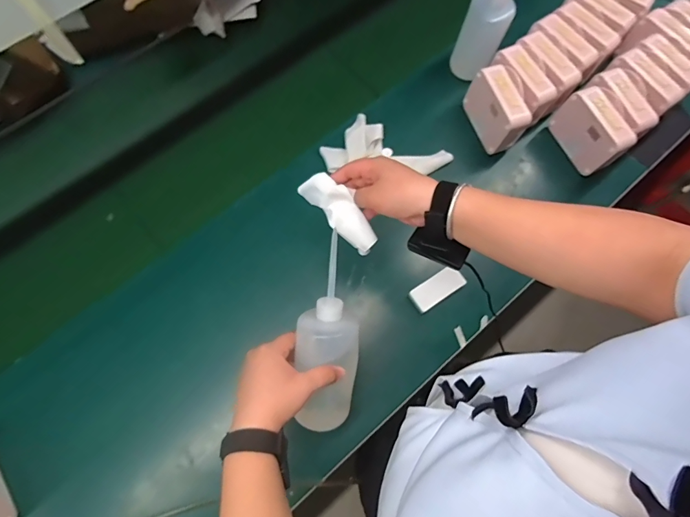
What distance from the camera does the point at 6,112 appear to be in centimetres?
72.1

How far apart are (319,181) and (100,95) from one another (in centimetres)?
64.3

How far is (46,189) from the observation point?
88.3 centimetres

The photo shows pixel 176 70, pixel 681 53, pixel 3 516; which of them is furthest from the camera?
pixel 176 70

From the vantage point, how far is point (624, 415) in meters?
0.222

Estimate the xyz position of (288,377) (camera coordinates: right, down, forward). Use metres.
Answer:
(-0.063, 0.131, 0.436)

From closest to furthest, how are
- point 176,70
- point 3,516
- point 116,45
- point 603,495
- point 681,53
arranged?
point 603,495
point 3,516
point 681,53
point 116,45
point 176,70

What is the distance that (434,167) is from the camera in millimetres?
719

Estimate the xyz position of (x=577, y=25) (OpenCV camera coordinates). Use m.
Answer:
(0.408, -0.409, 0.696)

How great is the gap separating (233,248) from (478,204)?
18.26 inches

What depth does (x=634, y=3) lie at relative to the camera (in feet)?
2.320

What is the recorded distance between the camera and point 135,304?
66.3cm

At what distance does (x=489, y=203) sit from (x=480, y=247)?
0.050 m

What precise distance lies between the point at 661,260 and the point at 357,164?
31.1cm

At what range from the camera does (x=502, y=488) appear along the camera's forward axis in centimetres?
22.6

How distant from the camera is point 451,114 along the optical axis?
77.5cm

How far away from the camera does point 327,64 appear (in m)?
0.785

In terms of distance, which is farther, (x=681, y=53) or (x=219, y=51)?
(x=219, y=51)

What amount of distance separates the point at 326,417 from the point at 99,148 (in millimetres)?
803

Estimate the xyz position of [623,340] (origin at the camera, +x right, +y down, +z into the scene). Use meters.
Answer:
(0.202, 0.059, 0.287)

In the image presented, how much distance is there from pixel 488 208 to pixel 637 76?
0.505 meters

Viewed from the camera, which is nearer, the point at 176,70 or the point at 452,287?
the point at 452,287

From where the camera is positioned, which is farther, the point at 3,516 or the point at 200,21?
the point at 200,21
